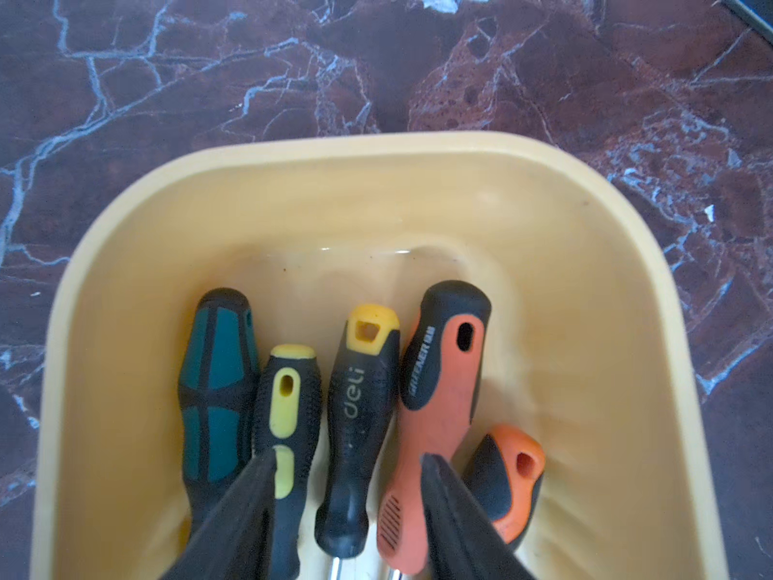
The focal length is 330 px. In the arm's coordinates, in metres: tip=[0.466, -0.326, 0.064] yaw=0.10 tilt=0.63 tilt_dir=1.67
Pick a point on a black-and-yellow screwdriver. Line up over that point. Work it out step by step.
Black-and-yellow screwdriver: pixel (362, 401)
Where the gripper would land: (346, 445)
Error right in the picture ≈ 0.005 m
Error up in the picture ≈ 0.015 m
Picture right, in the arm's axes = (cos(yaw), sin(yaw)) = (cos(0.10), sin(0.10)) = (0.995, 0.100)
Picture up, in the arm's axes = (-sin(yaw), cos(yaw)) = (-0.100, 0.995)
Move = error right × picture right + error up × picture up = 0.005 × (0.995, 0.100) + 0.015 × (-0.100, 0.995) = (0.003, 0.015) m
Target = tip + move = (0.466, -0.326) + (0.003, 0.015) = (0.469, -0.311) m
Distance to move = √(0.003² + 0.015²) = 0.015 m
Lined up to begin with (within 0.02 m)? 0.015 < 0.02, so yes
